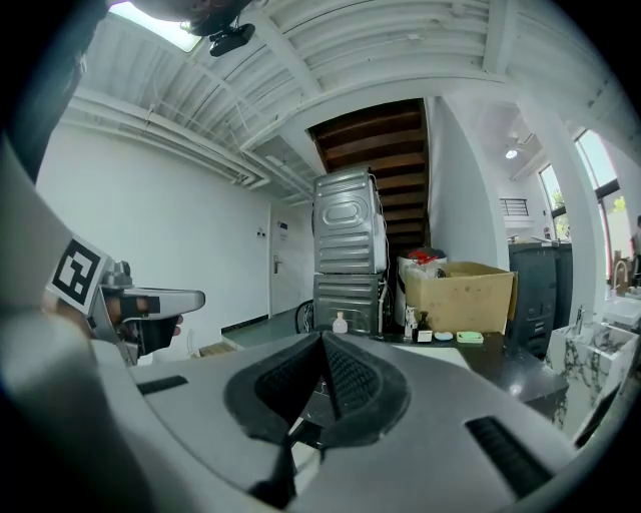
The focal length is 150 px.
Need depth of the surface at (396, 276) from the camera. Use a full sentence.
The camera is separated from the surface at (396, 276) by 174 centimetres.

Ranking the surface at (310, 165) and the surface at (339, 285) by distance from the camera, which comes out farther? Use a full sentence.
Between the surface at (310, 165) and the surface at (339, 285), the greater distance from the camera belongs to the surface at (310, 165).

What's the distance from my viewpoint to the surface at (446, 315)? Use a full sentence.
The estimated depth of the surface at (446, 315) from the camera is 58 centimetres.

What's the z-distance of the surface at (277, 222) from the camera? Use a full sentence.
The surface at (277, 222) has a depth from the camera of 282 centimetres.

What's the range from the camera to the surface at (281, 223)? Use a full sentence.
The camera sees the surface at (281, 223) at a depth of 292 centimetres.

